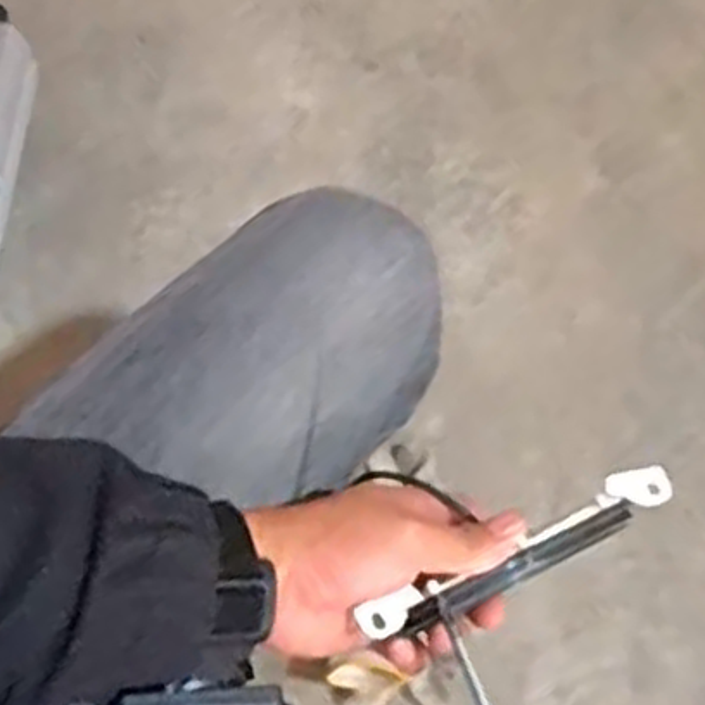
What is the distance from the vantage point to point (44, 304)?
1021mm

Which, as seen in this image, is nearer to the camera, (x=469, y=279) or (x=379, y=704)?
(x=379, y=704)

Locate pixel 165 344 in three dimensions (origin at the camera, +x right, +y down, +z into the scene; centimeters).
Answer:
(-8.8, -0.4, 50.9)

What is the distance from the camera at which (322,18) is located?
3.553 feet

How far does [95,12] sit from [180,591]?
0.82 meters

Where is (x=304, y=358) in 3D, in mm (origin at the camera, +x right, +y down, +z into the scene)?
(-23, 2, 516)

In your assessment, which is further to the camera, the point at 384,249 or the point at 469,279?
the point at 469,279

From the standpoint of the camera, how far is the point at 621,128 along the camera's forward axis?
1043 mm

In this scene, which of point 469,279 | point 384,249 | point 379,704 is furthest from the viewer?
point 469,279

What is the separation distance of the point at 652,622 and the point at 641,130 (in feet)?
1.45

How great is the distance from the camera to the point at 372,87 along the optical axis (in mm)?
1059

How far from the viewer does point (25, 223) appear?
1023 mm

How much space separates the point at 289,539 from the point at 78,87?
2.379 feet

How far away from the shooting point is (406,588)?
19.58 inches

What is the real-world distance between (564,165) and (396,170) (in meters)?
0.15

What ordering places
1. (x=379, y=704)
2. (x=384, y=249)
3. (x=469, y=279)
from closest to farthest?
(x=384, y=249) < (x=379, y=704) < (x=469, y=279)

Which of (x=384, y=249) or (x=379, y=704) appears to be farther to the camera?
(x=379, y=704)

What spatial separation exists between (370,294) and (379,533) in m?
0.12

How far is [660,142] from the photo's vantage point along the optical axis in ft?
3.42

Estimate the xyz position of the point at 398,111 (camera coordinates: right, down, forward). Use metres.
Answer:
(0.044, -0.235, 1.053)

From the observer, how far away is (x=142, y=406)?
49.3 centimetres

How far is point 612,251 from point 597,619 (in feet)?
1.05

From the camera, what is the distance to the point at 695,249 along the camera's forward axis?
3.319 ft
